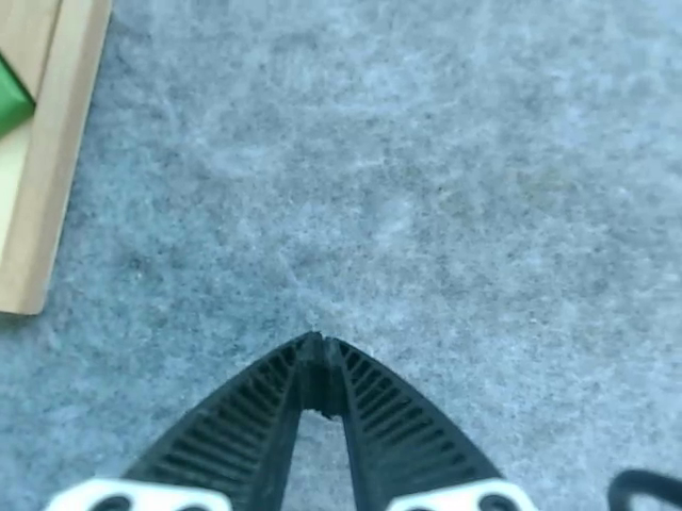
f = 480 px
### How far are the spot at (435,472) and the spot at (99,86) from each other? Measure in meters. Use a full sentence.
The estimated distance from the spot at (99,86) to the spot at (435,472) is 0.141 m.

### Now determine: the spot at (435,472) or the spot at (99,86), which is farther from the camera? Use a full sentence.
Between the spot at (435,472) and the spot at (99,86), the one lying at greater depth is the spot at (99,86).

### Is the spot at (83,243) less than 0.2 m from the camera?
Yes

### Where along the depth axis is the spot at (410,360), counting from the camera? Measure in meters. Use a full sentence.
The spot at (410,360) lies at roughly 0.131 m from the camera.

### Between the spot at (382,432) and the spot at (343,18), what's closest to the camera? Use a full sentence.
The spot at (382,432) and the spot at (343,18) differ in depth, and the closer of them is the spot at (382,432).

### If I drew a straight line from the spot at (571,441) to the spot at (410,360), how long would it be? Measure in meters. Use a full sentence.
The spot at (571,441) and the spot at (410,360) sit about 0.047 m from each other.

